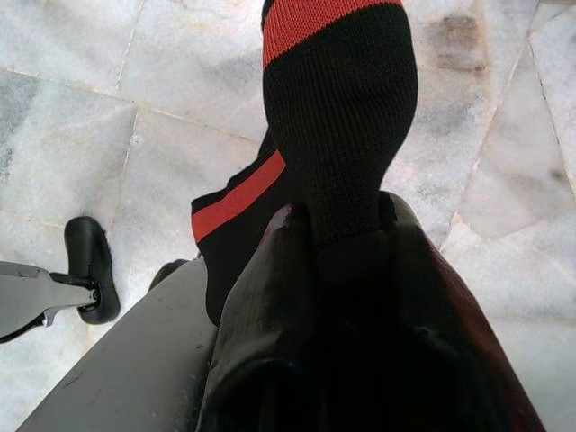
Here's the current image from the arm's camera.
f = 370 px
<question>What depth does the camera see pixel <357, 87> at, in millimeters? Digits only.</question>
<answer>69</answer>
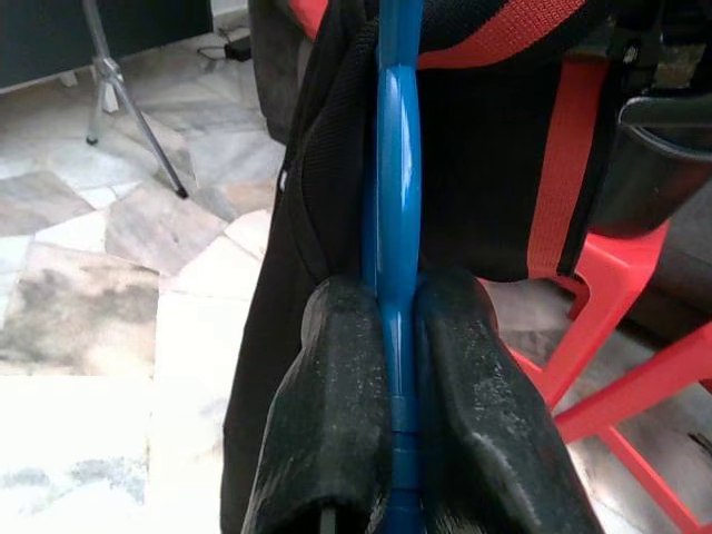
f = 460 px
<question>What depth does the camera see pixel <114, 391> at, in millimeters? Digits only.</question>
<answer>882</answer>
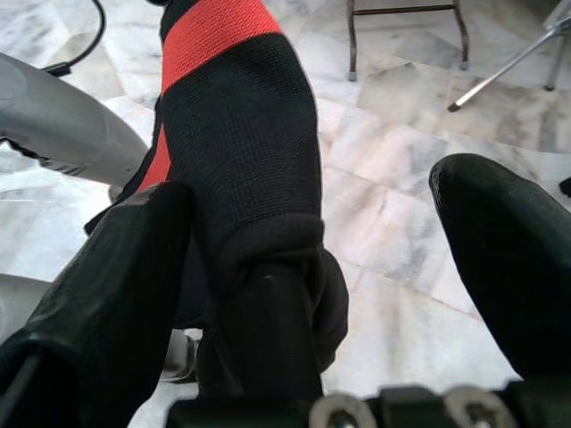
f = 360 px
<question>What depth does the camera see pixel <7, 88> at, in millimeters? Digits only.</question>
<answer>294</answer>
